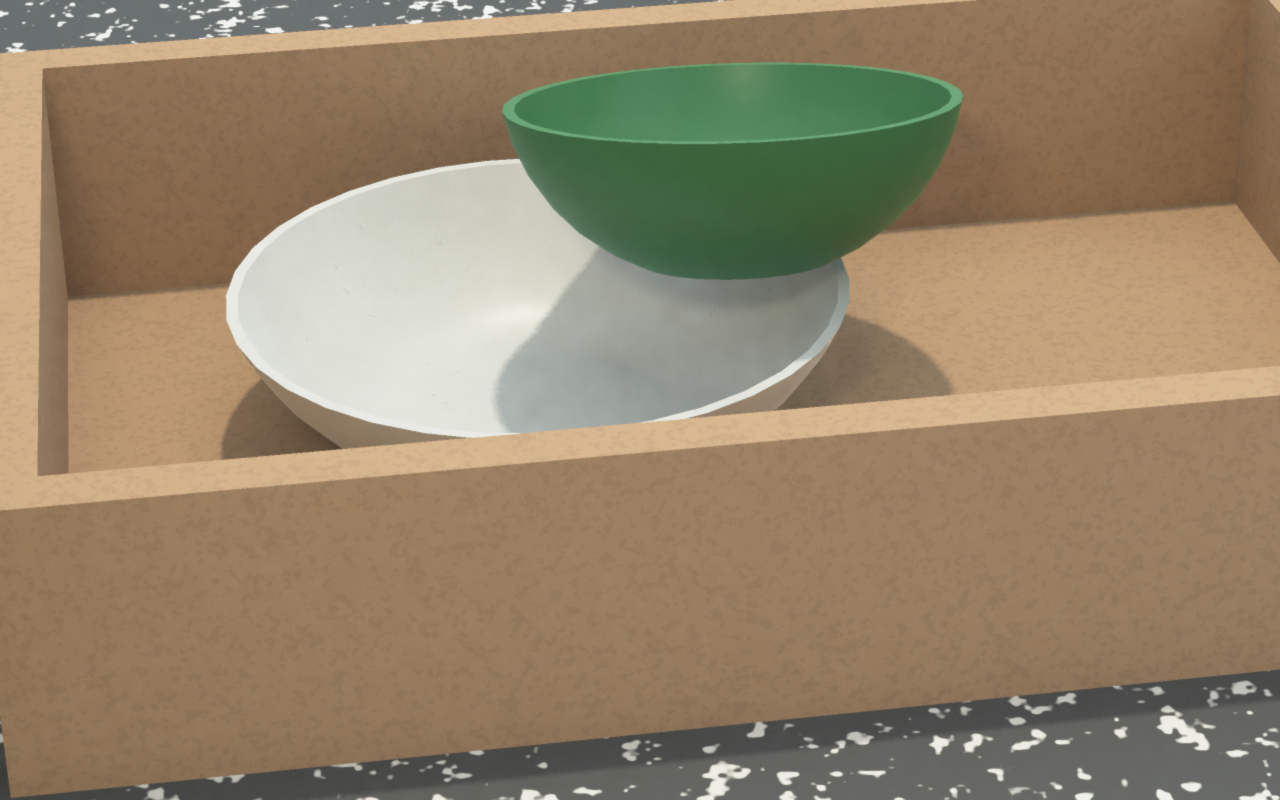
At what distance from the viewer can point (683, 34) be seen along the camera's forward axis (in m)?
0.94

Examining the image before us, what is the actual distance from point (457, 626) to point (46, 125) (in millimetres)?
252

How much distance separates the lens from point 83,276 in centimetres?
95.0

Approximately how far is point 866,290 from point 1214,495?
0.22 meters

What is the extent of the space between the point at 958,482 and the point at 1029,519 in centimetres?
2.1

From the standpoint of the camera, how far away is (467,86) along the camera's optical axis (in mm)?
941

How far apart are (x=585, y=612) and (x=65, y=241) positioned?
27.3cm

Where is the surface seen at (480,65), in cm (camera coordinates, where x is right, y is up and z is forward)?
(-4.6, 9.6, 93.8)

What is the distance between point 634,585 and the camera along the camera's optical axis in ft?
2.42

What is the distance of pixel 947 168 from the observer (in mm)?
977

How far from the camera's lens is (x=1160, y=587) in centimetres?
76.0

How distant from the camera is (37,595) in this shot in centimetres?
71.5

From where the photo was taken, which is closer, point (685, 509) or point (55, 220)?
point (685, 509)

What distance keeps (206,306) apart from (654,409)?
5.85 inches

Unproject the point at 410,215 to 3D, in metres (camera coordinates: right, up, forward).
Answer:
(-0.065, 0.052, 0.921)

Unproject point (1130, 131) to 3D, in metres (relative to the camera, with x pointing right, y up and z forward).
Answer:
(0.148, 0.081, 0.981)

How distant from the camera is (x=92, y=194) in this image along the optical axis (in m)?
0.94

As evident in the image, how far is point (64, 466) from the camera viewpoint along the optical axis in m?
0.84

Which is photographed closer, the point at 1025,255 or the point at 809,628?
the point at 809,628

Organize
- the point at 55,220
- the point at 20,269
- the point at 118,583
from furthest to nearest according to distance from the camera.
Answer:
the point at 55,220
the point at 20,269
the point at 118,583

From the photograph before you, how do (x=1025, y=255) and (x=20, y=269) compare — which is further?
(x=1025, y=255)

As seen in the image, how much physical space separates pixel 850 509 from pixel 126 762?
0.17 m

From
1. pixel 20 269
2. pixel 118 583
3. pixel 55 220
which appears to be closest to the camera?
pixel 118 583
